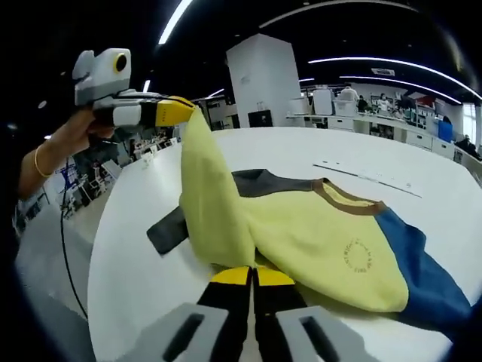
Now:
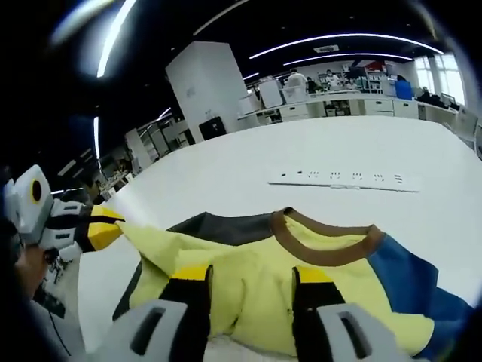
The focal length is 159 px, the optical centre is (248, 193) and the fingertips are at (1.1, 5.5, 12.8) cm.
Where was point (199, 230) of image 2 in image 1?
[256, 178]
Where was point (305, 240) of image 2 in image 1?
[334, 197]
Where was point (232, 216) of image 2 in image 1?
[283, 177]
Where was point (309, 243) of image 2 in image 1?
[337, 200]
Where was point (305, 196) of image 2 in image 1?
[338, 177]
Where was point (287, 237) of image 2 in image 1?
[323, 193]
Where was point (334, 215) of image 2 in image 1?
[356, 191]
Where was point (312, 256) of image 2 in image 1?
[337, 206]
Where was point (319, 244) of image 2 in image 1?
[343, 201]
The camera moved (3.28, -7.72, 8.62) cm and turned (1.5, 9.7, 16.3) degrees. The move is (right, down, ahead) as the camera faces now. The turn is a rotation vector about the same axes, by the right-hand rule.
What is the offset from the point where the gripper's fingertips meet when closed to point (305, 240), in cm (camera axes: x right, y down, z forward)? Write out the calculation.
In image 1: (334, 197)
Lens distortion: too large to triangulate
Depth ≈ 17.3 cm
Right of the camera ≈ 6.7 cm
Down from the camera ≈ 5.5 cm
Offset = (right, down, depth) - fingertips = (6.7, 5.5, 17.3) - (1.1, 5.5, 12.8) = (5.6, 0.0, 4.5) cm
Would closing now pinch that exact spot? no
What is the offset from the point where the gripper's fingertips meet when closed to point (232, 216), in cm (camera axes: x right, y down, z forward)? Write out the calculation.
In image 1: (283, 177)
Lens distortion: small
Without the rotation = (283, 177) rotated by (-1.5, -9.7, -16.3) degrees = (251, 176)
Parallax in y = 176 - 216 = -40 px
Pixels from centre = 176 - 193 = -17 px
Depth = (focal length · move down - pixels from centre · move ahead) / parallax = (159 · (-7.72) - (-17) · 8.62) / (-40) = (-1227.48 - (-146.54)) / (-40) = -1080.94 / (-40) = 27.0 cm
Right of the camera = (x - centre x) · depth / focal length = (232 - 248) · 27.0 / 159 = -2.7 cm
Down from the camera = (y - centre y) · depth / focal length = (216 - 193) · 27.0 / 159 = 3.9 cm
Offset = (right, down, depth) - fingertips = (-2.7, 3.9, 27.0) - (1.1, 5.5, 12.8) = (-3.8, -1.6, 14.2) cm
Would closing now pinch that exact spot? no
